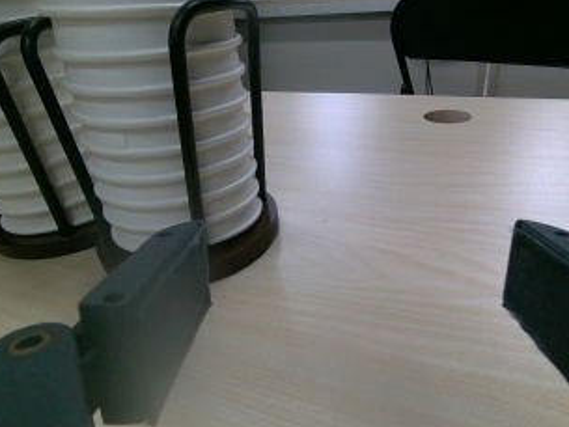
camera depth of the spot at pixel x=500, y=338: 6.3 inches
the spot at pixel x=381, y=90 distance from the spot at pixel x=260, y=288: 58.9 inches
Euclidean the spot at pixel x=120, y=364–the spot at pixel x=500, y=338: 5.9 inches
depth to the spot at pixel x=398, y=43: 39.9 inches
viewer distance to the spot at pixel x=120, y=364: 2.7 inches
the spot at pixel x=88, y=241 depth from viewpoint: 10.4 inches
the spot at pixel x=381, y=90 z distance from camera: 61.3 inches
